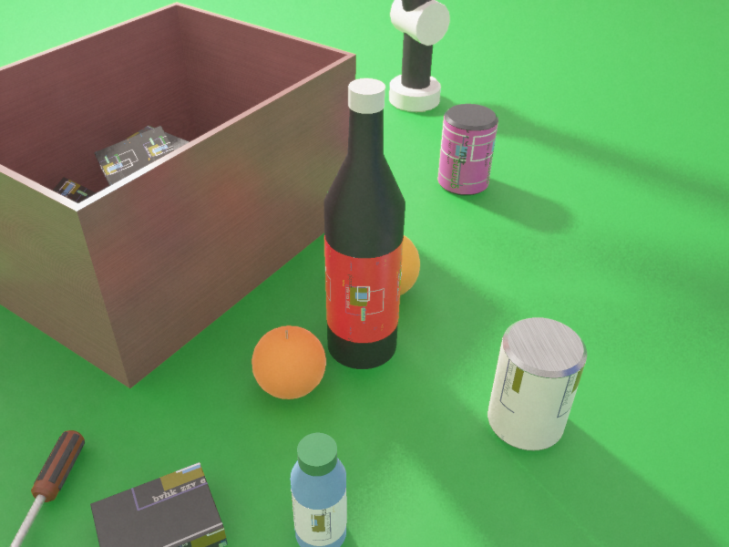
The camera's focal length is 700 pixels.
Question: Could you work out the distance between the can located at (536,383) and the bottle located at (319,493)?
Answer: 20.9 cm.

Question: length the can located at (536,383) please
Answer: 12.5 cm.

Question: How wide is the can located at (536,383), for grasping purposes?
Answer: 7.1 cm.

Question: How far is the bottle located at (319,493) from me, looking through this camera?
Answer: 52.5 cm.

